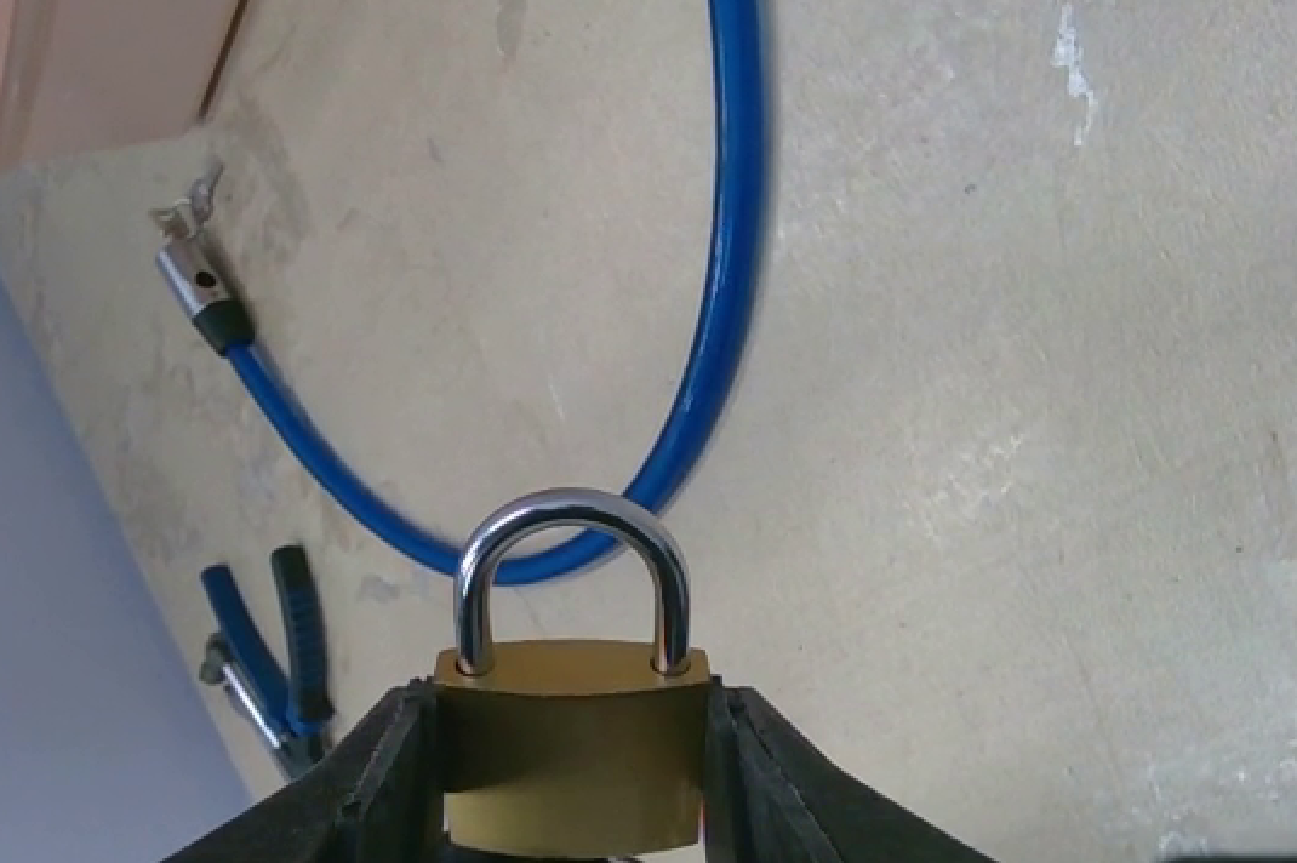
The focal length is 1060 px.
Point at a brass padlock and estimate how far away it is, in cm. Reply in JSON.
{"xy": [570, 713], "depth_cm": 14.4}
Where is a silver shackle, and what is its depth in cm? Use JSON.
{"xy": [556, 507], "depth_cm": 14.4}
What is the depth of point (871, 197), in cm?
28.0
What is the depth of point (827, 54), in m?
0.277
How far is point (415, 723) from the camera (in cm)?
13.4
